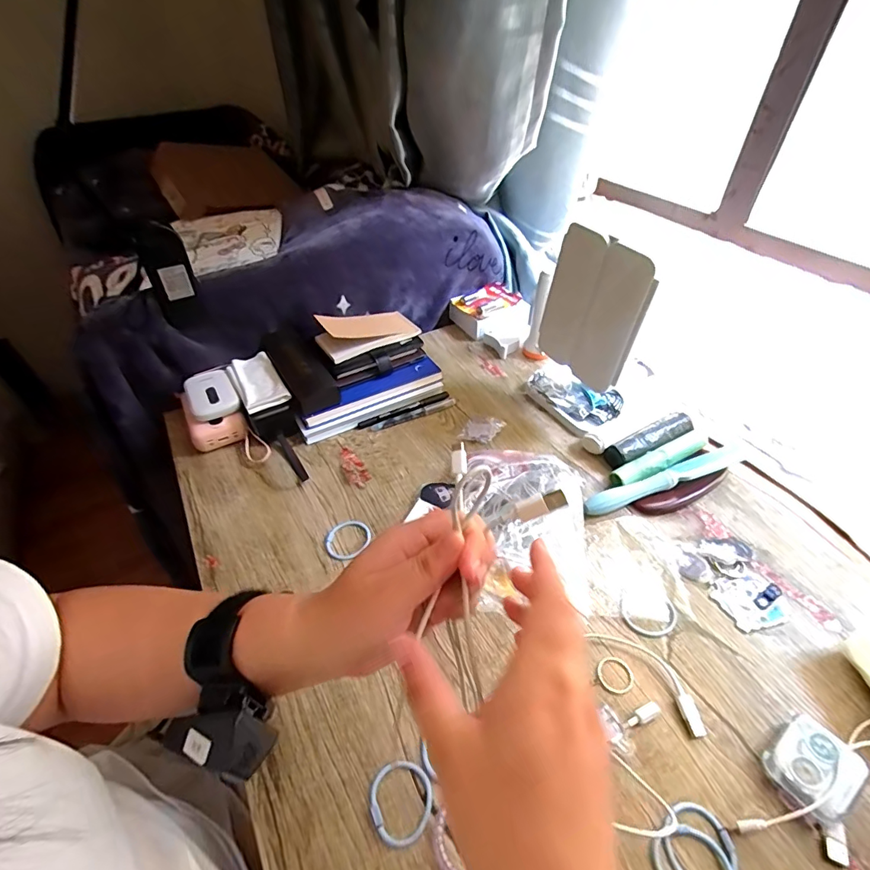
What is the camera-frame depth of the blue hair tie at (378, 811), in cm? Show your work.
Edges: (400, 760), (400, 849)
Physical size parallel to the image plane ≈ 6.6 cm
Apparent size = 849 − 760 = 89 px
Focal length ≈ 470 px
Depth = focal length × physical size ÷ apparent size = 470 × 6.6 ÷ 89 = 34.9 cm
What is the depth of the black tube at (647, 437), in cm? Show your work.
Edges: (605, 460), (689, 417)
Physical size parallel to the image plane ≈ 12.2 cm
Apparent size = √((689 − 605)² + (460 − 417)²) = 94 px
Depth = focal length × physical size ÷ apparent size = 470 × 12.2 ÷ 94 = 61.0 cm
